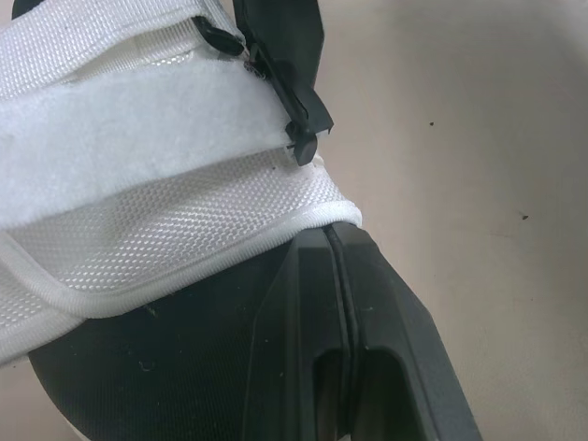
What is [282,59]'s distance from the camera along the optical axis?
0.276 ft

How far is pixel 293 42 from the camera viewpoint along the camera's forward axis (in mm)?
85

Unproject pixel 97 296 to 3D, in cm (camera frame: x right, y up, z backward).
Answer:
(-4.7, -1.8, -8.7)

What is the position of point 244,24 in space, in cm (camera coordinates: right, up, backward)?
(-1.1, 4.4, -8.3)

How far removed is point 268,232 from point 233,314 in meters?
0.022

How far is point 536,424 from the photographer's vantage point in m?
0.117

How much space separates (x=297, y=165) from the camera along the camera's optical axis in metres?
0.093

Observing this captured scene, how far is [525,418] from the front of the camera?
0.119 meters

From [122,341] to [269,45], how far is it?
0.257 ft

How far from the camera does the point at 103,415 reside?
0.084 m

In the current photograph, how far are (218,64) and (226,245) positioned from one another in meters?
0.044

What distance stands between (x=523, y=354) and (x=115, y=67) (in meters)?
0.153

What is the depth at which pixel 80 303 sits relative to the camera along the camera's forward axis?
0.284 feet

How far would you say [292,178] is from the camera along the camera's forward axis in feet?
0.303

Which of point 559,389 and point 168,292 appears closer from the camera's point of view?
point 168,292

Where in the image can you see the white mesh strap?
(154, 128)

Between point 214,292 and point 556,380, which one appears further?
point 556,380

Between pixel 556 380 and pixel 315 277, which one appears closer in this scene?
pixel 315 277
